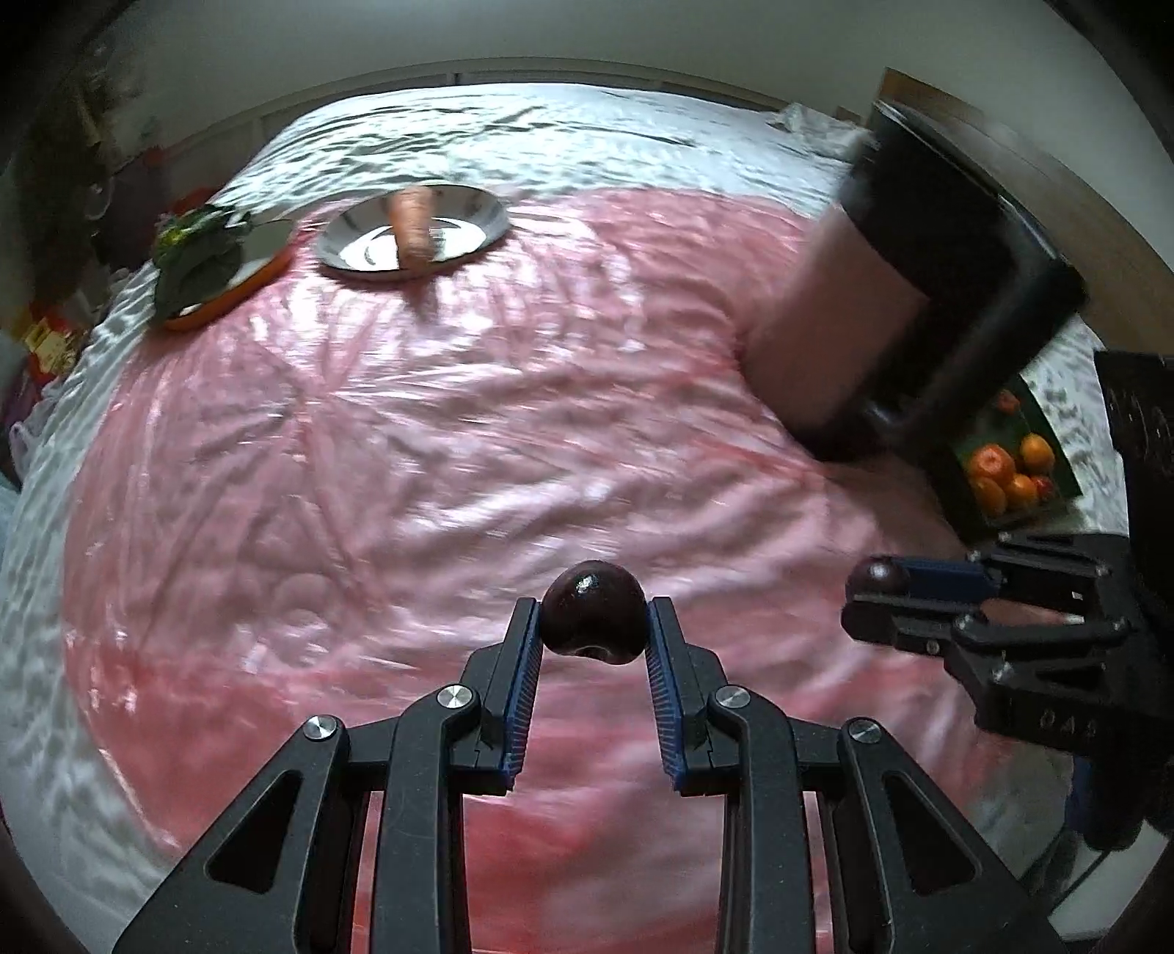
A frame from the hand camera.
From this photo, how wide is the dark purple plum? About 1.1 inches.
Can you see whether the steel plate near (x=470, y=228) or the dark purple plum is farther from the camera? The steel plate.
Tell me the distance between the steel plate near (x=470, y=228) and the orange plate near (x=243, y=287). About 8.8 inches.
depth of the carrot About 11.5 inches.
